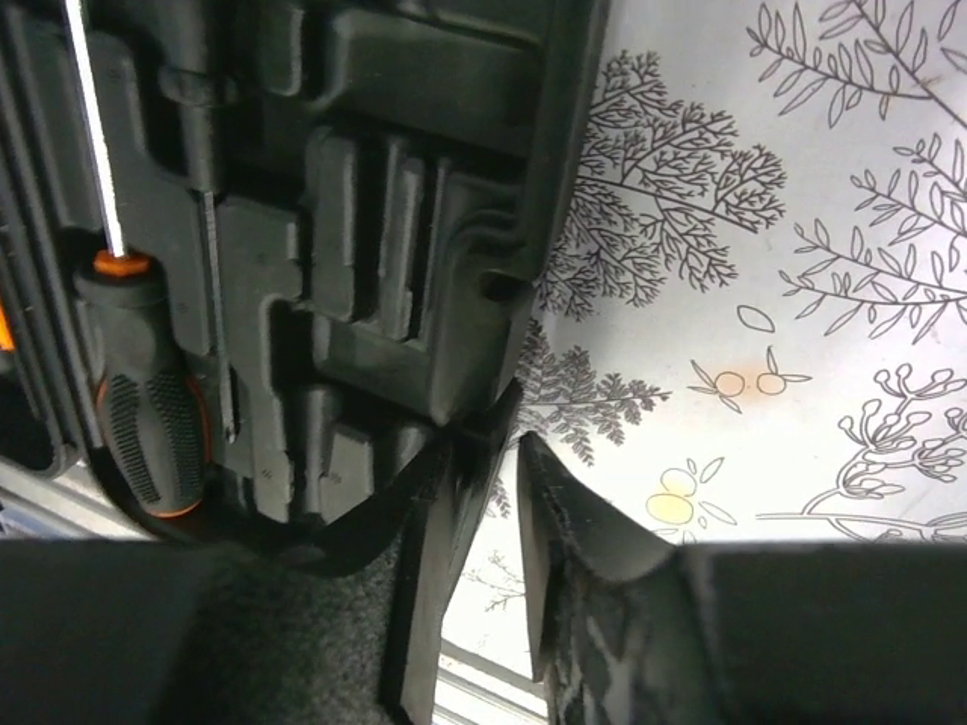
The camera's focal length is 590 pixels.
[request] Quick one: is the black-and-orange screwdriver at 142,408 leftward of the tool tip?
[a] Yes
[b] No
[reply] a
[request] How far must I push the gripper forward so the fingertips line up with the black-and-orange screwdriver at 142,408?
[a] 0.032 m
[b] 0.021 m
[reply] b
